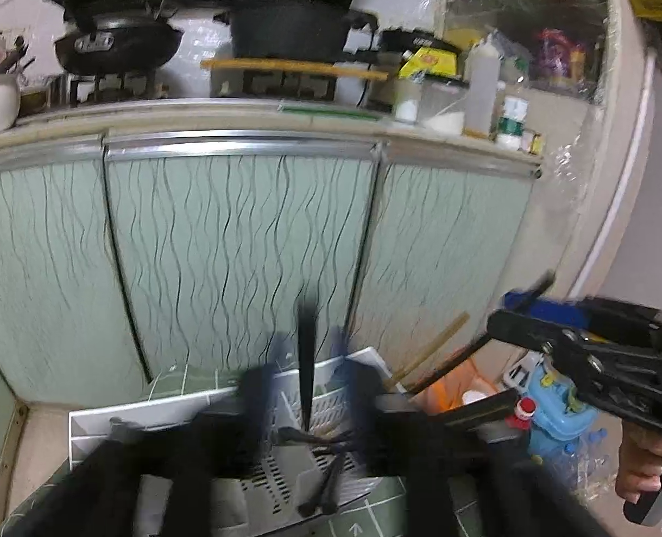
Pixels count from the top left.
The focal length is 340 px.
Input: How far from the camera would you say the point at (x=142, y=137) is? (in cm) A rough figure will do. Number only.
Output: 41
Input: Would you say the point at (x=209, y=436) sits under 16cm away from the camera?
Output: yes
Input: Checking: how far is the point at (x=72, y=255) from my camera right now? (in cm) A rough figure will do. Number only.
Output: 46
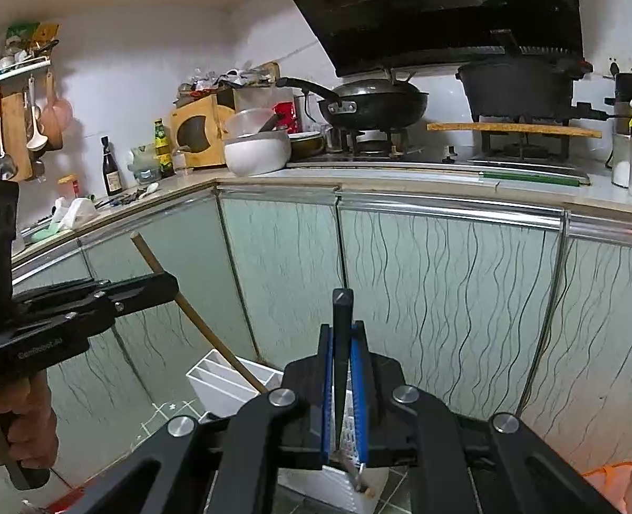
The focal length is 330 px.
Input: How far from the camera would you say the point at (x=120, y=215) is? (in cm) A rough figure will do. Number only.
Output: 74
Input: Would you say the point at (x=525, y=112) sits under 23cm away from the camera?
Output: no
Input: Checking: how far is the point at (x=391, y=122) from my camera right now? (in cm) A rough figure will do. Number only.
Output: 80
